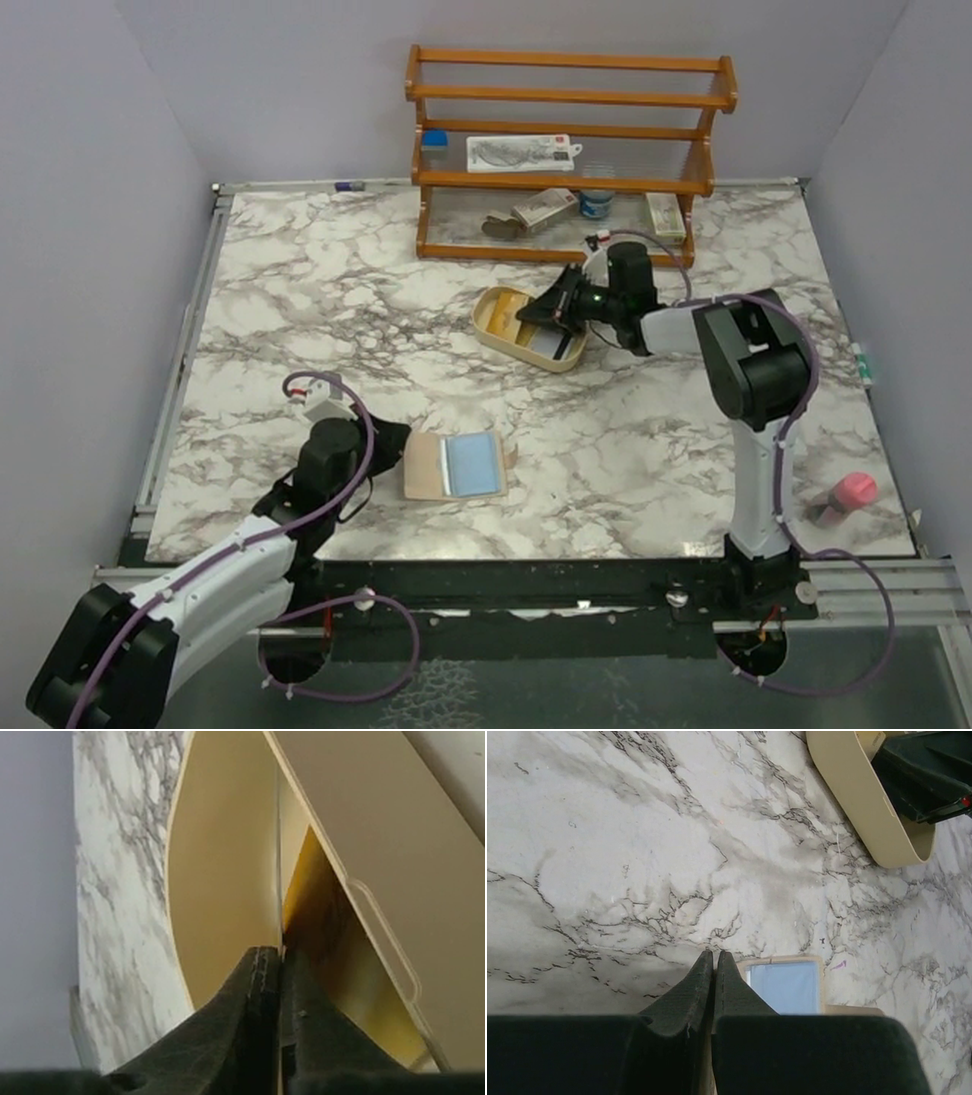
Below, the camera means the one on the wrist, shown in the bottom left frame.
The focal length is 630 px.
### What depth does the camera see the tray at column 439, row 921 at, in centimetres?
10.9cm.

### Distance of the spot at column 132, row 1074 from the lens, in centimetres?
7.7cm.

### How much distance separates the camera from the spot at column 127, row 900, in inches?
18.8in.

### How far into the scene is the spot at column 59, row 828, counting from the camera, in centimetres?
71.6cm.

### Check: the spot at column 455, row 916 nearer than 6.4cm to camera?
No.

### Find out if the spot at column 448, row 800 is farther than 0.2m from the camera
No.

